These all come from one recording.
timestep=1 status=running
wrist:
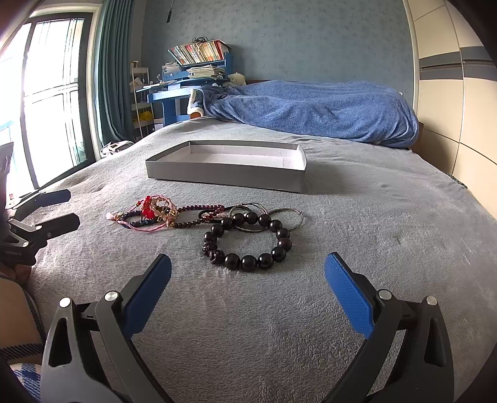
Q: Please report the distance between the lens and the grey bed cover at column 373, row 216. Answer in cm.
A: 22.9 centimetres
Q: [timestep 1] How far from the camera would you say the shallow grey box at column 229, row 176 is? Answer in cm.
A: 30.1 centimetres
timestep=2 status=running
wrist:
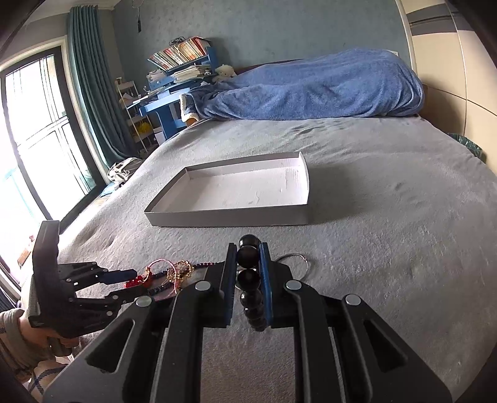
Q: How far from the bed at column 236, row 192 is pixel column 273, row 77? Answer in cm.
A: 99.2 centimetres
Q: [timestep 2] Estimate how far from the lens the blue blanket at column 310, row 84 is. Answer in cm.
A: 80.6 centimetres
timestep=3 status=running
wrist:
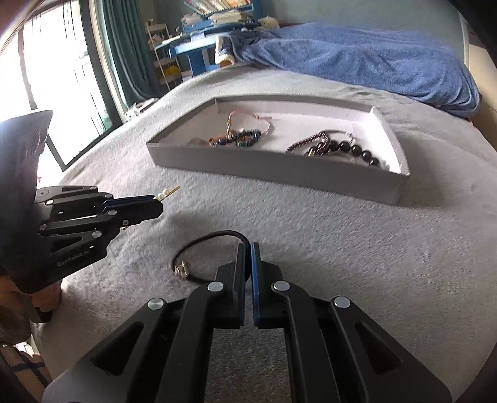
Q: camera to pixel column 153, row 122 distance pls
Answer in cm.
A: 38.1 centimetres
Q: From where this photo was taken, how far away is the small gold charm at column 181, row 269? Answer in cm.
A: 12.8 centimetres
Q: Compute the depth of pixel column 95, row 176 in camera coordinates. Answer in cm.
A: 26.3 centimetres
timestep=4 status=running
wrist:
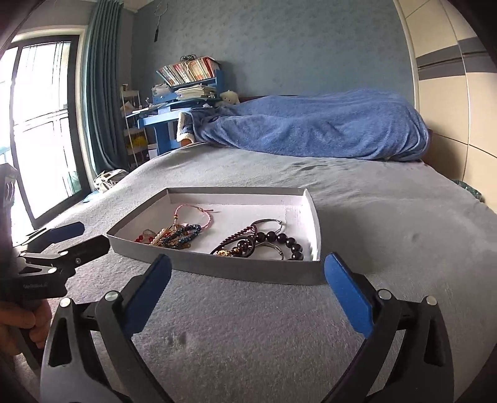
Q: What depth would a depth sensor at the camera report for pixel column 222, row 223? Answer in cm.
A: 31.4 centimetres
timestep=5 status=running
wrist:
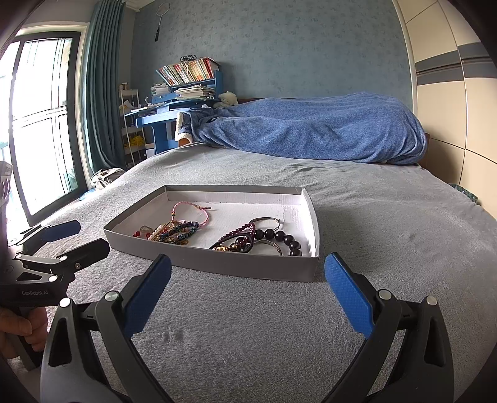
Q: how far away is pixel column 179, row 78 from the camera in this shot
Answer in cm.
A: 144.8 centimetres
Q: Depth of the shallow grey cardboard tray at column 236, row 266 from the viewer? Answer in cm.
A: 19.2 centimetres
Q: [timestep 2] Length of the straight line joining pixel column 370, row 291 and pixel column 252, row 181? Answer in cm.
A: 30.6 centimetres
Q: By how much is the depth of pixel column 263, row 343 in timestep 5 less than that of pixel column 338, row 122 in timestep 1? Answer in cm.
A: 72.8 centimetres
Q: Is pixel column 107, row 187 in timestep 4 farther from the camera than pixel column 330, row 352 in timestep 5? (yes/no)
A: yes
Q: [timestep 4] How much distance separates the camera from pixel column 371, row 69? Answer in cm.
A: 112.4 centimetres
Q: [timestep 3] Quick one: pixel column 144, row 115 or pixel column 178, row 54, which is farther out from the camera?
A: pixel column 178, row 54
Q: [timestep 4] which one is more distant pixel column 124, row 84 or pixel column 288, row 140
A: pixel column 124, row 84
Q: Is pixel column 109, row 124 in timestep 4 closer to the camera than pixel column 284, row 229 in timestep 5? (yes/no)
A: no
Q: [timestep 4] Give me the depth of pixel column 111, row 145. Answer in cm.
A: 158.2 centimetres
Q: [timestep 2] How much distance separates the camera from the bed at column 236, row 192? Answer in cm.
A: 38.0 centimetres
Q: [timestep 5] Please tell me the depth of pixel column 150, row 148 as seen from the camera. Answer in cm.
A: 186.8 centimetres
